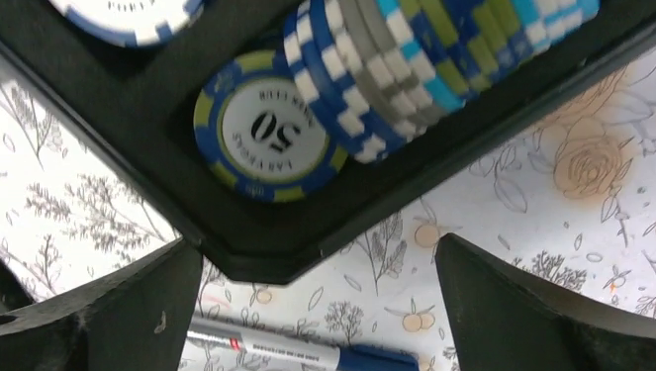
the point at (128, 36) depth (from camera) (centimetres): 9
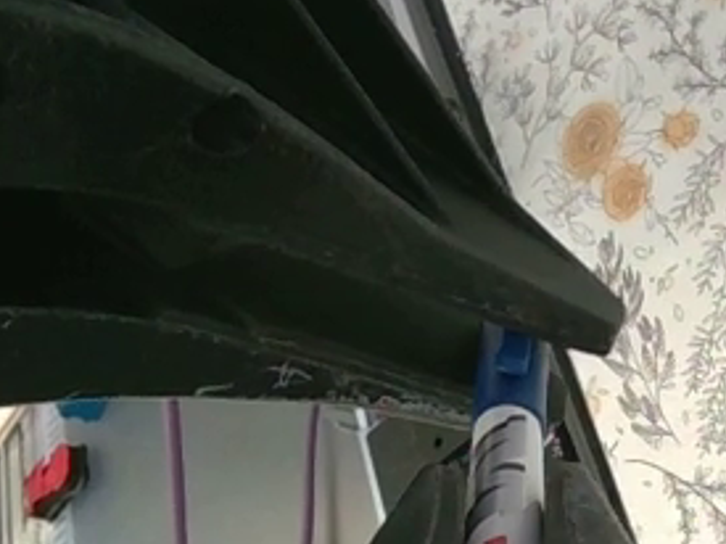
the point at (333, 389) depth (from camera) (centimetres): 18
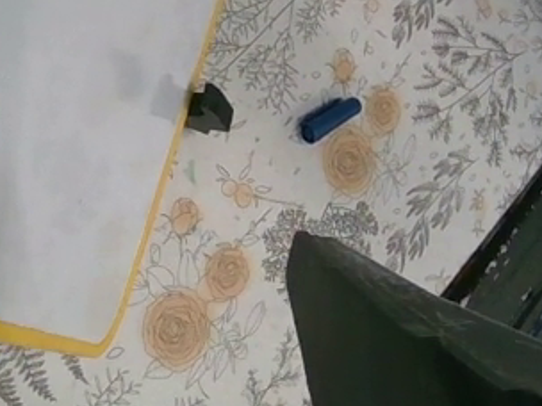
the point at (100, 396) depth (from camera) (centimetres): 37
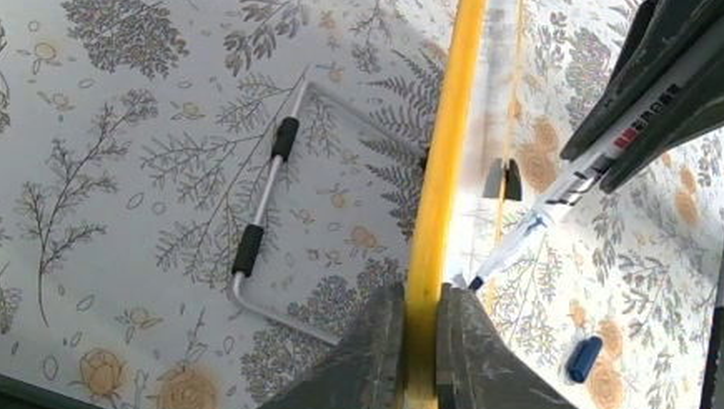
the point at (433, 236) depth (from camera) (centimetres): 14
